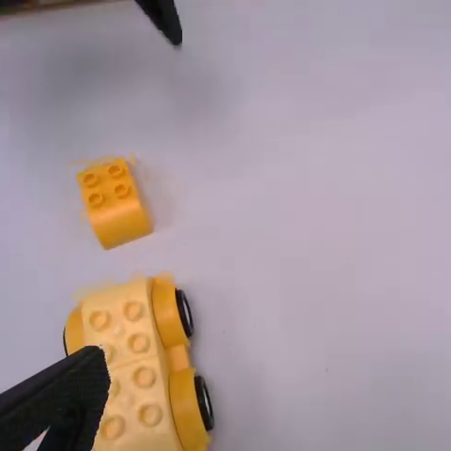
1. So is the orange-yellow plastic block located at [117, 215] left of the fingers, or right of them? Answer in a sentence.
Measured against the claw, the orange-yellow plastic block located at [117, 215] lies left.
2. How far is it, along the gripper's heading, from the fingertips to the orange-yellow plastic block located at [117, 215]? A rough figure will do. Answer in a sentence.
Measured along the approach axis, the fingertips are short of the orange-yellow plastic block located at [117, 215] by 14 cm.
